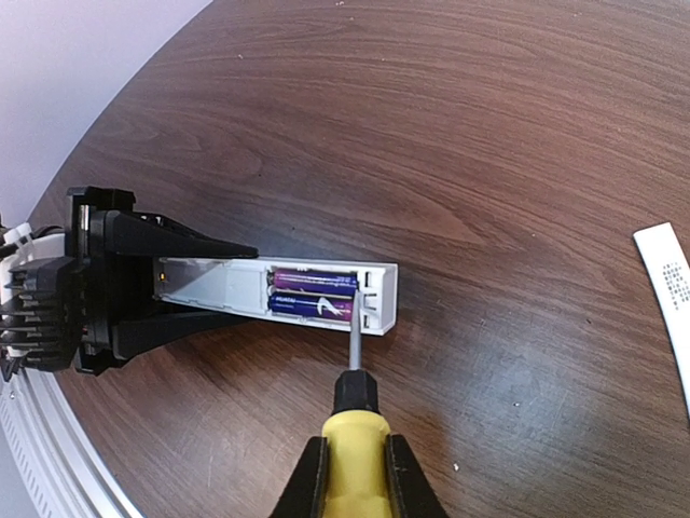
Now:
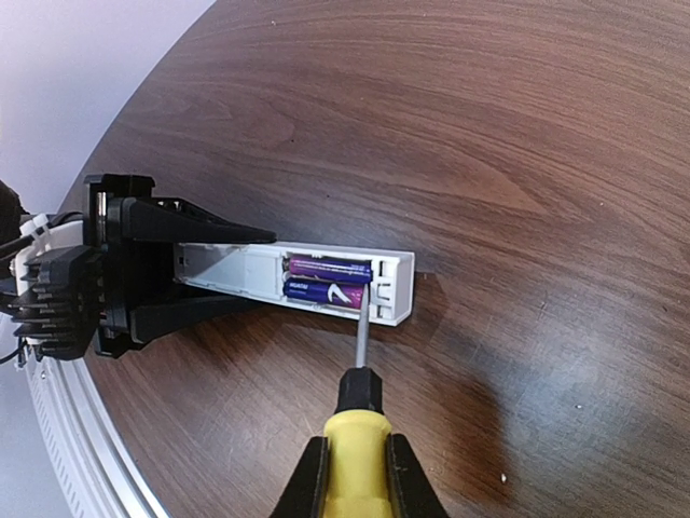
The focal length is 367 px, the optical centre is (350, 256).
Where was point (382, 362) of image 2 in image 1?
hidden
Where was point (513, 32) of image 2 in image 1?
[463, 80]
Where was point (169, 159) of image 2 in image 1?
[139, 185]
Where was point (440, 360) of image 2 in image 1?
[396, 370]
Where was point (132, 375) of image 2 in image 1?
[108, 393]
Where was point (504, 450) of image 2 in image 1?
[454, 443]
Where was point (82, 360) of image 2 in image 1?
[54, 380]
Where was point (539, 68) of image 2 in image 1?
[484, 114]
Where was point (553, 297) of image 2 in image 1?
[491, 314]
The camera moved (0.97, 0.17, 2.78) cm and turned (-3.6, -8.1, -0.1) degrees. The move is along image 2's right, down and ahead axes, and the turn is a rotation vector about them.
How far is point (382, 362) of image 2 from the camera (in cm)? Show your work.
In image 1: hidden, so can't triangulate
Depth ≈ 16.6 cm
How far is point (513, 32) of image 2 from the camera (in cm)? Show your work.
In image 1: (463, 80)
Lens distortion: too large to triangulate
Depth ≈ 21.0 cm
